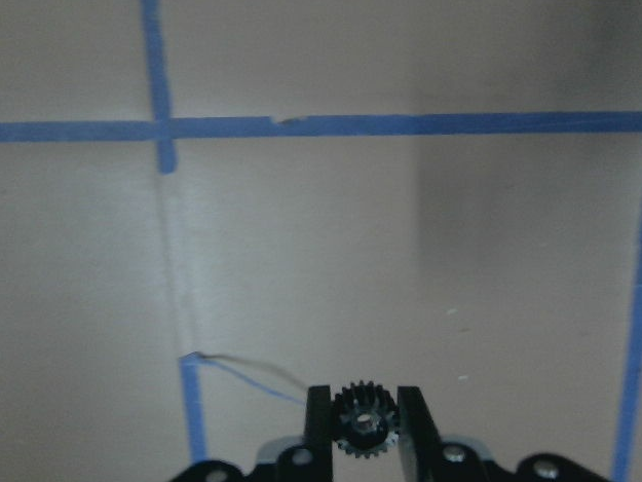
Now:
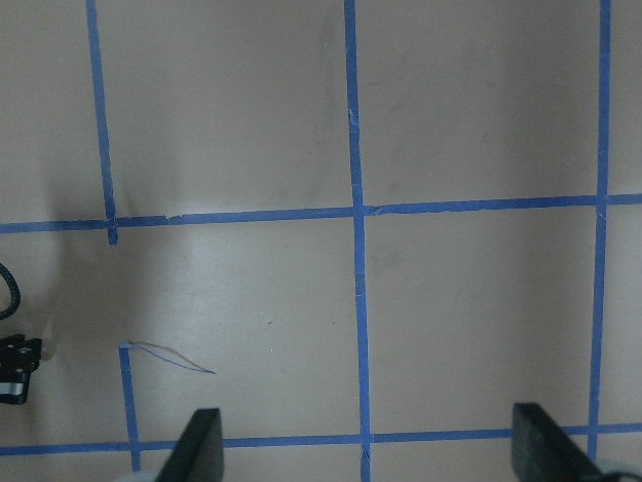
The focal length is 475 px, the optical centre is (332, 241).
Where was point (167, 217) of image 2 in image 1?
[277, 120]
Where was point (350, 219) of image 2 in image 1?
out of view
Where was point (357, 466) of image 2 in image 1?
out of view
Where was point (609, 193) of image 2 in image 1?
out of view
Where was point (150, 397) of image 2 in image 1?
[235, 448]
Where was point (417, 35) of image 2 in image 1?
out of view
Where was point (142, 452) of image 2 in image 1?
out of view
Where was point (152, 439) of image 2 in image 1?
out of view
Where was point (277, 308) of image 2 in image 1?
[479, 304]
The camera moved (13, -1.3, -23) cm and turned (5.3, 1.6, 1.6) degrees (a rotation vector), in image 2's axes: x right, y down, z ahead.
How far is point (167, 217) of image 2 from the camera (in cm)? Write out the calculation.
Match in image 1: (277, 120)
Lens distortion: small
Corrected for the turn = (277, 120) rotated by (-5.3, -1.6, -1.6) degrees = (262, 167)
Shift in x = 262 - 167 = 95 px
Pixels from centre = 262 - 332 = -70 px
Depth = (focal length * move right - pixels from centre * move ahead) / shift = (475 * 13 - (-70) * (-23)) / 95 = (6175 - 1610) / 95 = 4565 / 95 = 48.1 cm
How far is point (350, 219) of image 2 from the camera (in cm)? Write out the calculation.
Match in image 1: out of view, so can't triangulate
Depth: about 47.2 cm
